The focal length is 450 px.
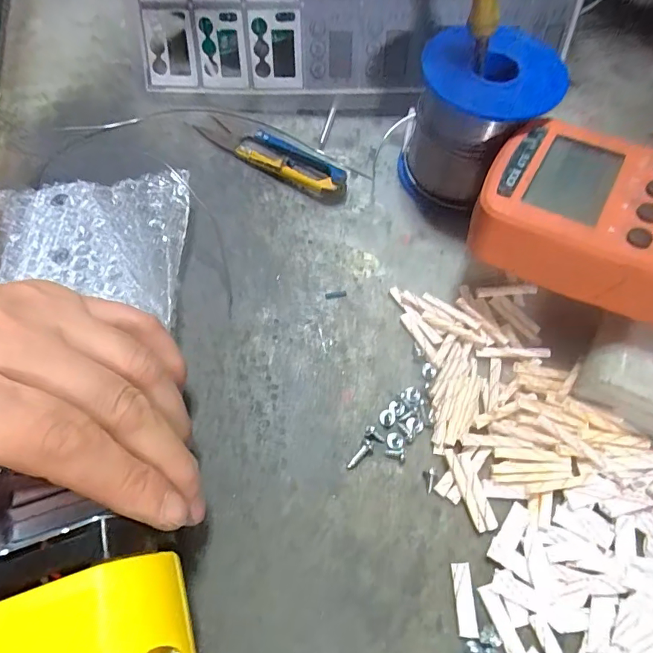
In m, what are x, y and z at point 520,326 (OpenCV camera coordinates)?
(0.092, 0.000, 0.212)

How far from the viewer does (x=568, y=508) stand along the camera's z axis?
0.17 metres

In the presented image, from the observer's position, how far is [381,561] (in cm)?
16.8

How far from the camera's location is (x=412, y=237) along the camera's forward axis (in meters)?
0.24

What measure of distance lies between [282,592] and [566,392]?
0.14 m

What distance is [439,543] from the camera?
0.565 ft

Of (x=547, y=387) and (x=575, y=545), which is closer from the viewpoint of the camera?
(x=575, y=545)

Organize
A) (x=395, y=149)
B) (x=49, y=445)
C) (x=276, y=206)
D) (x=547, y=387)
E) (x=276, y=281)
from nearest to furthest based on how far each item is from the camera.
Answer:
(x=49, y=445) → (x=547, y=387) → (x=276, y=281) → (x=276, y=206) → (x=395, y=149)

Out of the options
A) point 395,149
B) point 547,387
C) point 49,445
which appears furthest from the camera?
point 395,149

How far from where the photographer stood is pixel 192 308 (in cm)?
21.3

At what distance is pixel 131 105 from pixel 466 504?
28.3cm

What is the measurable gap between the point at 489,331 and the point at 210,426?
0.13 metres

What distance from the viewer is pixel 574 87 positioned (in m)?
0.30

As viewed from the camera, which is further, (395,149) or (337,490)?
(395,149)

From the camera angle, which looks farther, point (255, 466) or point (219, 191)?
point (219, 191)

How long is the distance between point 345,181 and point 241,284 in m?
0.08

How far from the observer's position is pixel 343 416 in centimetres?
19.3

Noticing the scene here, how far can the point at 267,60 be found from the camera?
0.26m

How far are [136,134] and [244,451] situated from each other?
19.8cm

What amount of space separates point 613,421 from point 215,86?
0.28 m

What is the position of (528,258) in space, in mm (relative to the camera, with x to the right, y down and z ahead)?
(84, -28, 184)

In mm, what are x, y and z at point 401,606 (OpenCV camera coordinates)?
(27, 102, 162)

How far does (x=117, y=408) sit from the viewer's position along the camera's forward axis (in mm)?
136
